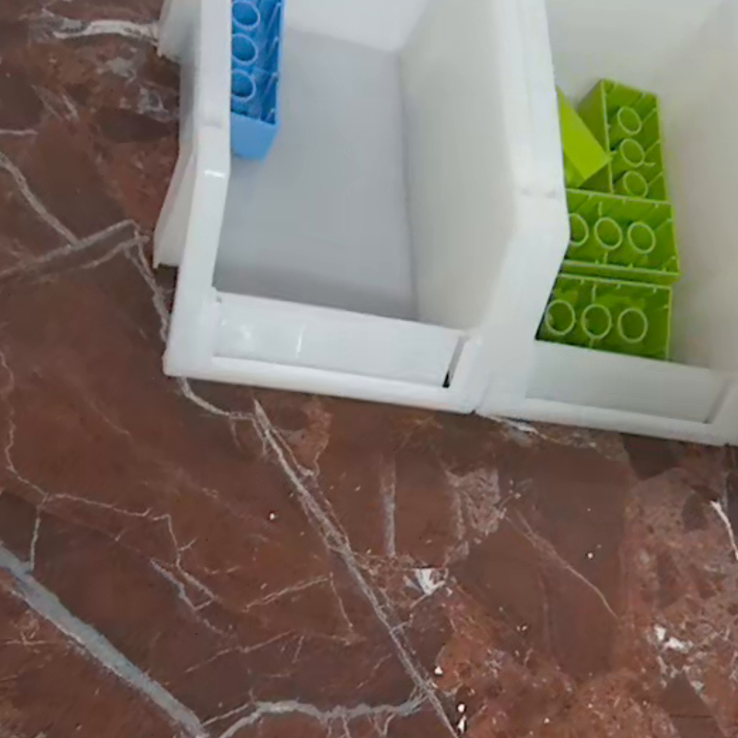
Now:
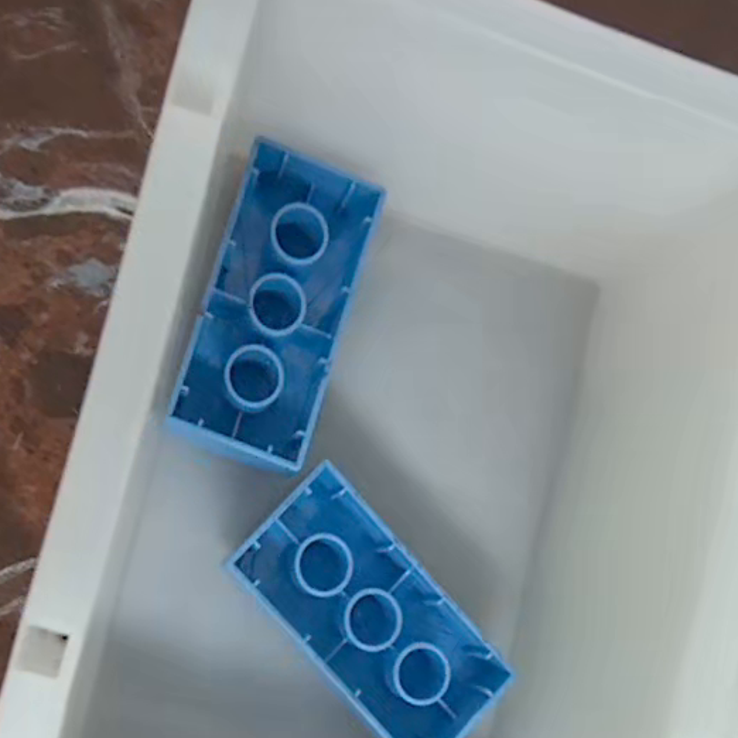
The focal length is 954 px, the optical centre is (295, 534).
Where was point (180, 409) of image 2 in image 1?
hidden
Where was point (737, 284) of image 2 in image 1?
out of view
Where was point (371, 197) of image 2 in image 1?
out of view
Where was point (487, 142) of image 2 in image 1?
out of view
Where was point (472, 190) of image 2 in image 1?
out of view
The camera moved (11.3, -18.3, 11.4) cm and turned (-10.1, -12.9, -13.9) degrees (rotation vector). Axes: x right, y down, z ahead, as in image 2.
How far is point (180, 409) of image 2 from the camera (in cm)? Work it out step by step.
Match in image 1: hidden, so can't triangulate
Depth ~ 21.1 cm
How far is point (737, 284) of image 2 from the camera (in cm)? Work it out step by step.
Match in image 1: out of view, so can't triangulate
Depth ~ 18.1 cm
